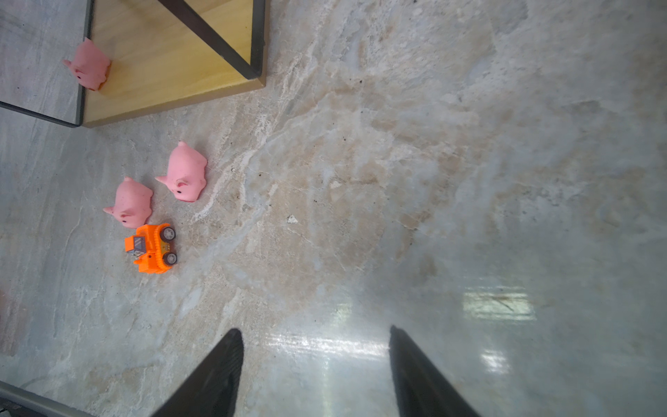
### How deep is the pale pink plastic pig near x=89, y=67 relative to the fingertips, in the gripper's pointing direction, in mm?
253

### Is the separation between the orange car and the tool tip below 300 mm?
Yes

### I need to point straight at the pale pink plastic pig near x=89, y=67. How much left/right, how much up/down, in mm? Use signs: + is right and up.
-261, 103

